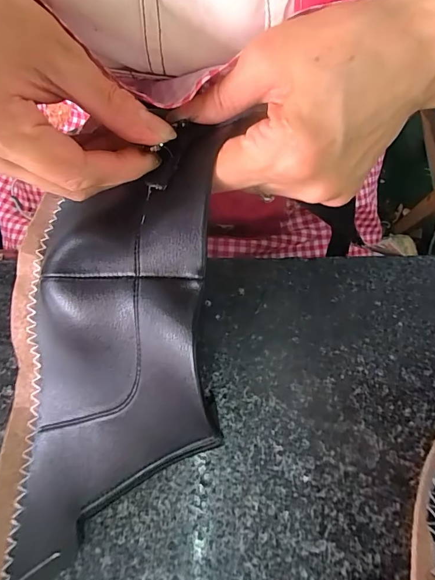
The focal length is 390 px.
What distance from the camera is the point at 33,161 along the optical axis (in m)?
0.149

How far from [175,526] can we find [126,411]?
2.74 inches

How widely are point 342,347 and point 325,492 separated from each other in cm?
7.3

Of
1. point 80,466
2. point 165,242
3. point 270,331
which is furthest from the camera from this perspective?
point 270,331

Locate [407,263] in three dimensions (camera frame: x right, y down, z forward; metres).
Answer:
(0.118, -0.019, 0.246)

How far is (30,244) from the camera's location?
21.5 cm

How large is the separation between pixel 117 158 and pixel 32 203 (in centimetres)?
22.1

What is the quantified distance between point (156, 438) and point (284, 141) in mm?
139

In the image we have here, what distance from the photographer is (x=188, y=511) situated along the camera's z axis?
223 mm

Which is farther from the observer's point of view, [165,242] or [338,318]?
[338,318]

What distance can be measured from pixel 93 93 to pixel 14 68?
0.032m

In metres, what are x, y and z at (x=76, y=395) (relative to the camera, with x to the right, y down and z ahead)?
(-0.071, 0.050, 0.210)

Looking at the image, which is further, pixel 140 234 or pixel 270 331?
pixel 270 331

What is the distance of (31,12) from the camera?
0.145 m

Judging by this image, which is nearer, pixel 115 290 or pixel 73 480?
pixel 115 290

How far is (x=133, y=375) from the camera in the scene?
18.5 centimetres

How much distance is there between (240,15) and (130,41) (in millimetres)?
55

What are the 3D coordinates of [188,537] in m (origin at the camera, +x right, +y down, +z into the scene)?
(-0.015, 0.118, 0.221)

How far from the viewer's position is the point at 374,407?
9.19 inches

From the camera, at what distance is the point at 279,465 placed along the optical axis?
0.746ft

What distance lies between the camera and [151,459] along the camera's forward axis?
19.7 cm

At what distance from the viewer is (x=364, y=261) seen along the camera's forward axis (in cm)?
24.5

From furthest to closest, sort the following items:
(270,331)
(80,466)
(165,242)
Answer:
(270,331) > (80,466) > (165,242)
